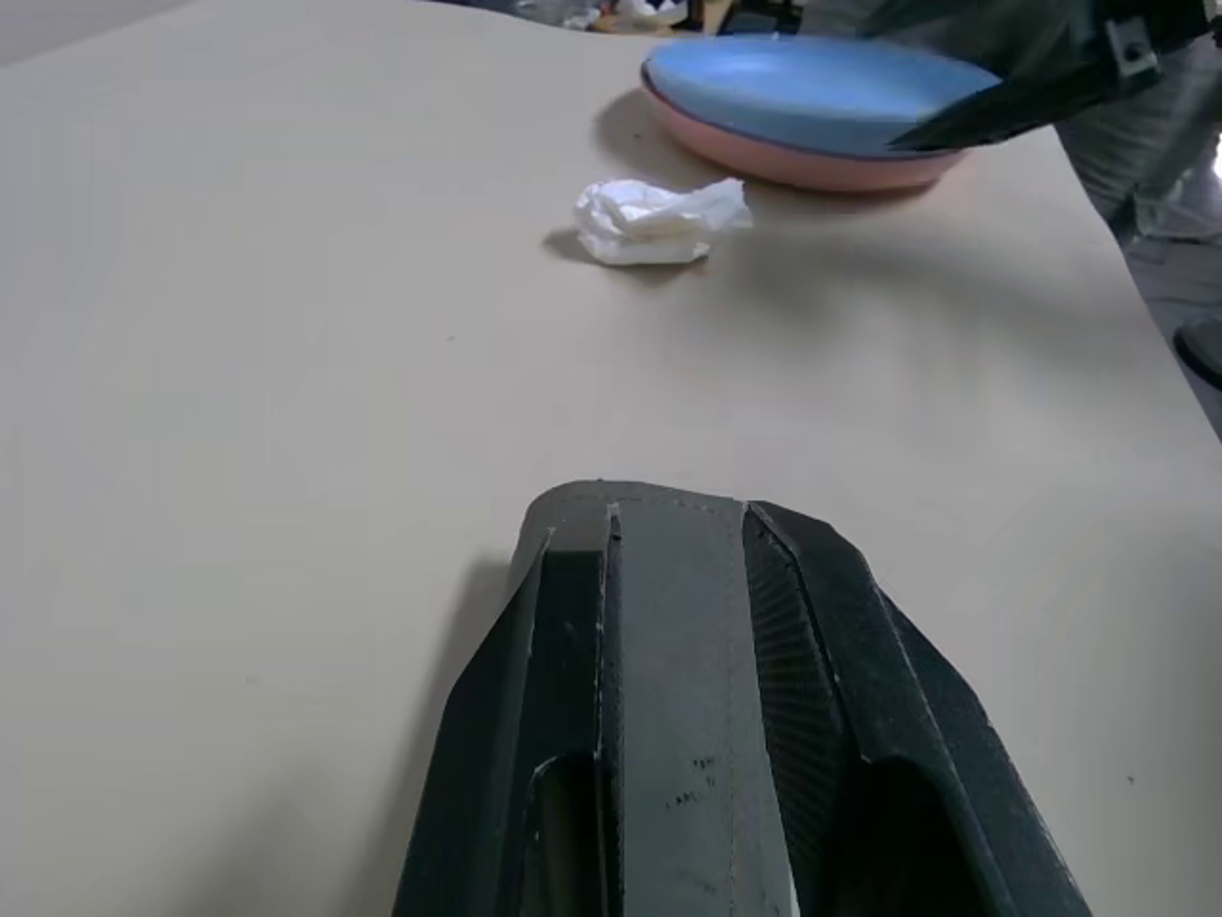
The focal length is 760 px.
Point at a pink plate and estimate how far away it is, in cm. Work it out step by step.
Pixel: (795, 167)
Edges: (663, 120), (931, 181)
Span in the image = sqrt((931 - 663)**2 + (181 - 120)**2) = 275 px
True span ~ 13.8 cm
Depth = focal length * true span / span in the image = 760 * 13.8 / 275 = 38.1 cm
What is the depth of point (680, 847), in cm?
11.5
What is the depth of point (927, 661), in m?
0.067
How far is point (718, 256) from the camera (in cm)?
31.9
